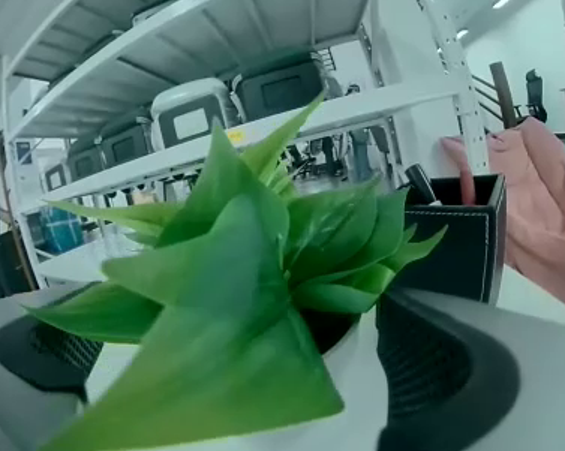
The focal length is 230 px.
Prompt: dist the point at [159, 155] to the point at [403, 41]?
A. 1070 mm B. 3754 mm C. 2005 mm D. 7030 mm
Response: A

Prompt: Depth to the point at [403, 41], please.
A. 254 mm B. 432 mm C. 1254 mm D. 736 mm
Response: D

Prompt: Can you see whether the point at [421, 23] or the point at [159, 155] is farther from the camera?
A. the point at [159, 155] B. the point at [421, 23]
Response: B

Prompt: How far away from the viewer does the point at [80, 264] sit?
A. 952 mm B. 1939 mm C. 1359 mm D. 2767 mm
Response: A

Prompt: Work out how far the point at [237, 87] is from the camera's viewpoint.
A. 611 mm B. 147 mm C. 237 mm D. 381 mm
Response: A

Prompt: Straight-line distance, the point at [273, 42] to the point at [345, 3]?
A. 558 mm B. 880 mm C. 354 mm
Response: C

